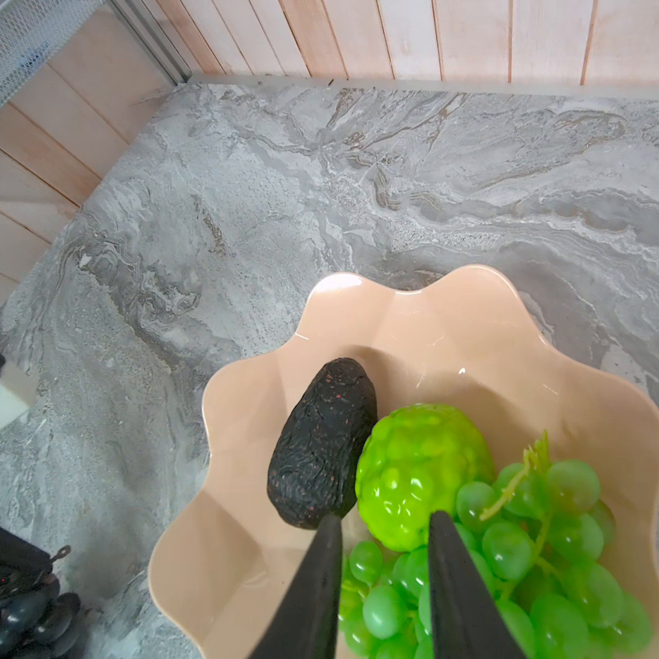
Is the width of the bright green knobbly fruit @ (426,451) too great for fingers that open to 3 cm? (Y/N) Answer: Y
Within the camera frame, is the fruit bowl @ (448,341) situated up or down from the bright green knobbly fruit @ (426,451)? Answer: up
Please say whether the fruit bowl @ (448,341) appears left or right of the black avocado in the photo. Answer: right
